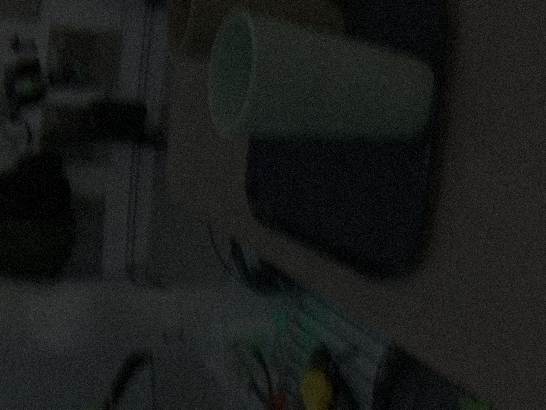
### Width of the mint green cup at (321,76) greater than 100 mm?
No.

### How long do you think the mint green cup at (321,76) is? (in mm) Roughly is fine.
About 172 mm.

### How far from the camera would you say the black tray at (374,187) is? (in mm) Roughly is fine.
About 531 mm.

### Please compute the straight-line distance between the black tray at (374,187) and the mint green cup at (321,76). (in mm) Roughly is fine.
About 160 mm.

